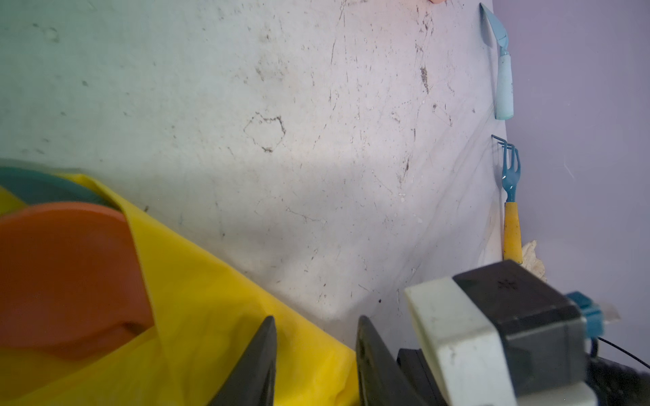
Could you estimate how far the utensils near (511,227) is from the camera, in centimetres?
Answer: Approx. 39.6cm.
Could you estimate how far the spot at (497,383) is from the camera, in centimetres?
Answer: Approx. 7.0cm.
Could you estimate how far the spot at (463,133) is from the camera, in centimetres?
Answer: Approx. 31.9cm.
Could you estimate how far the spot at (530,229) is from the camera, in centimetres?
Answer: Approx. 52.5cm.
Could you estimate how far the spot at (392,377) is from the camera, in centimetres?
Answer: Approx. 6.4cm.
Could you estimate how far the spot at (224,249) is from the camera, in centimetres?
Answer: Approx. 11.1cm.
